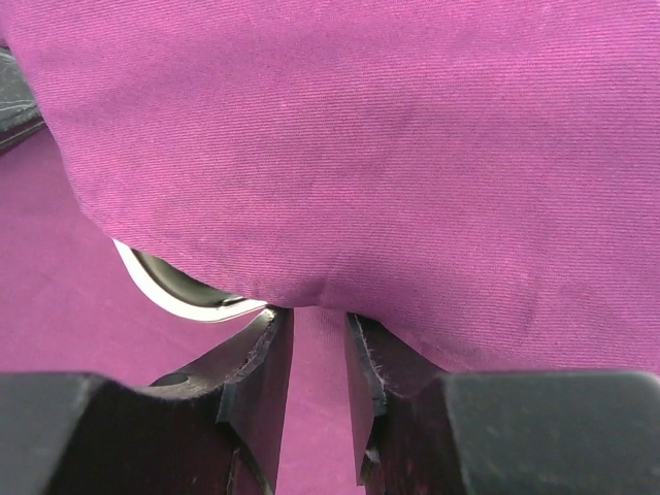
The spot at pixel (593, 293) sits 10.2 cm from the camera.
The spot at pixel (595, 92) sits 9.3 cm from the camera.
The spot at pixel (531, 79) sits 9.6 cm from the camera.
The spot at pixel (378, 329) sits 10.7 cm from the camera.
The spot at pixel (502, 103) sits 9.8 cm from the camera.
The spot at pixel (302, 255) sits 11.7 cm from the camera.
